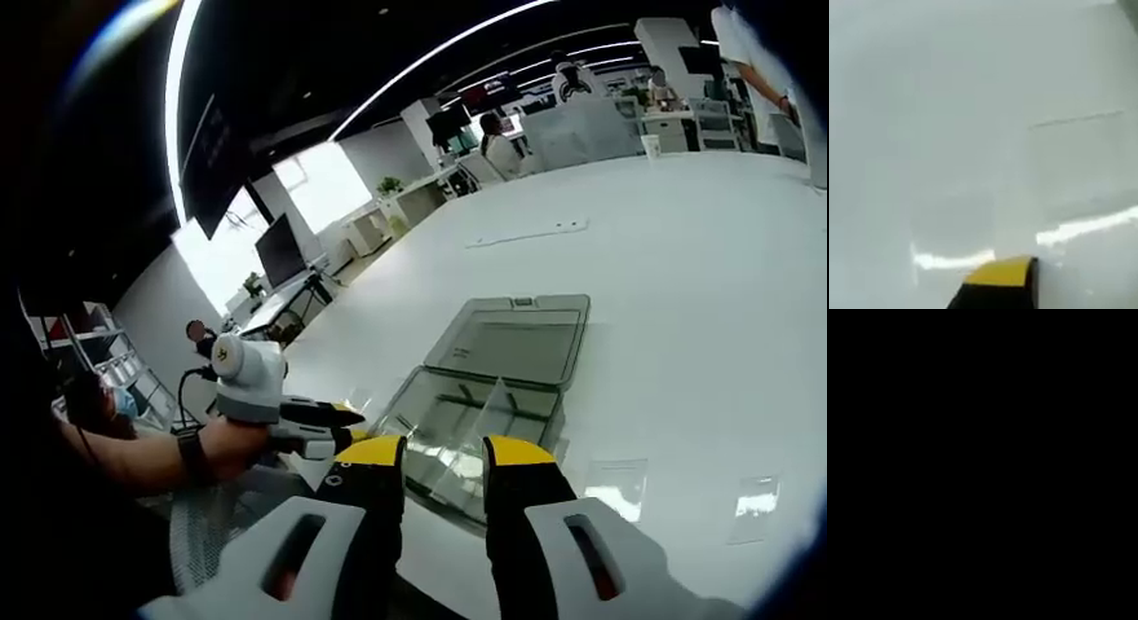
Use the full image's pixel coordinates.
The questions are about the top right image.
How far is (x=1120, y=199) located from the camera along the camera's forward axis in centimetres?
12.9

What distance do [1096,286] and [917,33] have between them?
264 mm

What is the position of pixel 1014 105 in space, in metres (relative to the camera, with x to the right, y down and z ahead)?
(0.019, -0.030, 0.182)

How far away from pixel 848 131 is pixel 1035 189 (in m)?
0.170

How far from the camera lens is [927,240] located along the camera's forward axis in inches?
6.20

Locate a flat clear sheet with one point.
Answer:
[1082, 162]

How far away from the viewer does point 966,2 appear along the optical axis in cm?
27.9

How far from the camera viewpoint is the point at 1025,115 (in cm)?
17.5

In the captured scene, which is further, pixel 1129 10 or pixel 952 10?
pixel 952 10

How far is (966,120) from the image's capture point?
19.0 centimetres

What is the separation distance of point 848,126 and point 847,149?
0.025m

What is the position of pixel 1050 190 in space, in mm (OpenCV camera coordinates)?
(33, 19, 146)

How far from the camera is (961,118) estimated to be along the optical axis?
7.57 inches

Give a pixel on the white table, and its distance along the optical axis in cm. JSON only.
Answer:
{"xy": [942, 85], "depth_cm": 21.6}

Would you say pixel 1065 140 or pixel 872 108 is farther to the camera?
pixel 872 108

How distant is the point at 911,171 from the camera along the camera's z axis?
0.609ft

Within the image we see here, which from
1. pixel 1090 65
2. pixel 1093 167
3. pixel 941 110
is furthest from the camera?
pixel 941 110

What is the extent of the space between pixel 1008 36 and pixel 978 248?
0.528 ft

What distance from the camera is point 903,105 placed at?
221 mm
